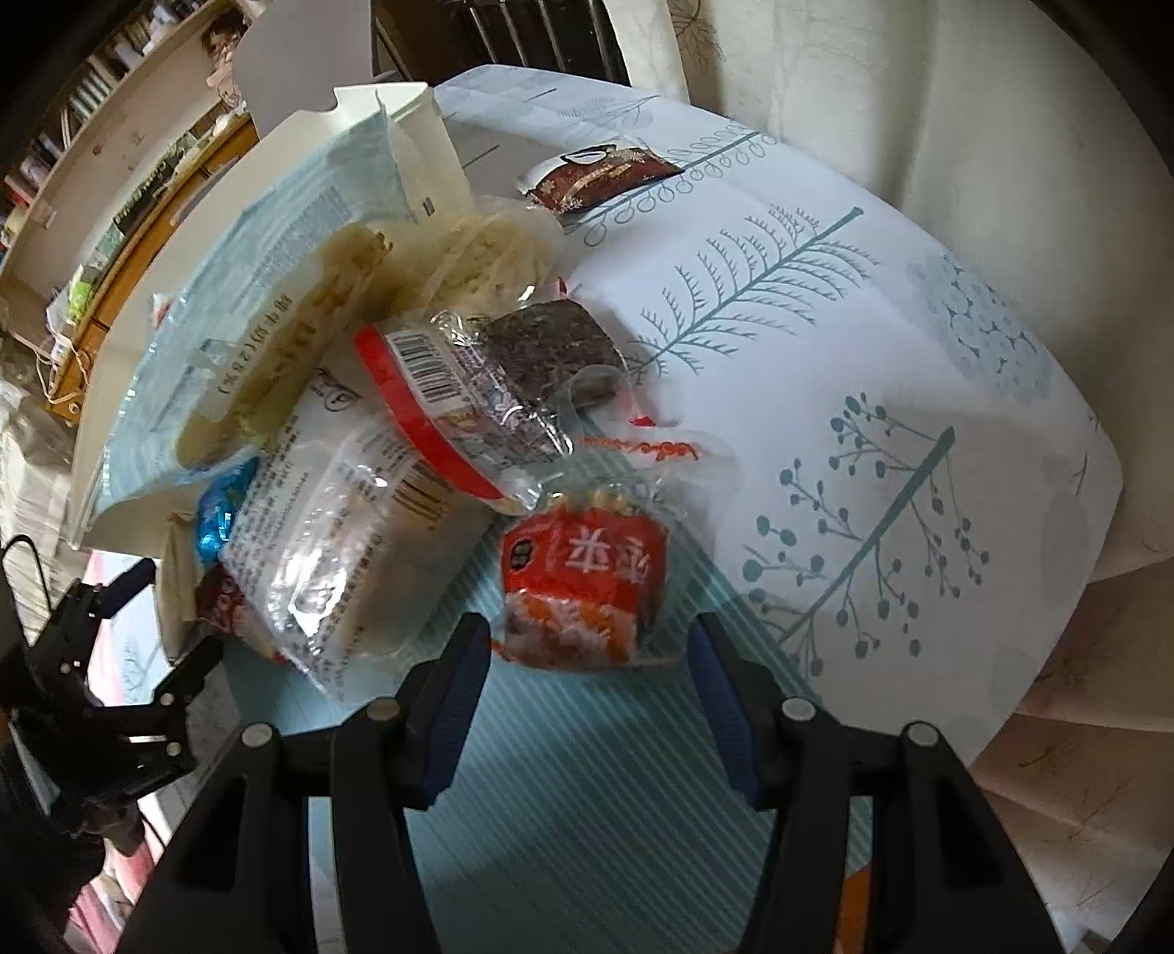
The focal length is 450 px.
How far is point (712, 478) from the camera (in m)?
0.138
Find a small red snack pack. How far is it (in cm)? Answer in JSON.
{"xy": [580, 571], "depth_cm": 10.9}
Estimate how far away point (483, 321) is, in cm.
14.3
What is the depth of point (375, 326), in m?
0.133
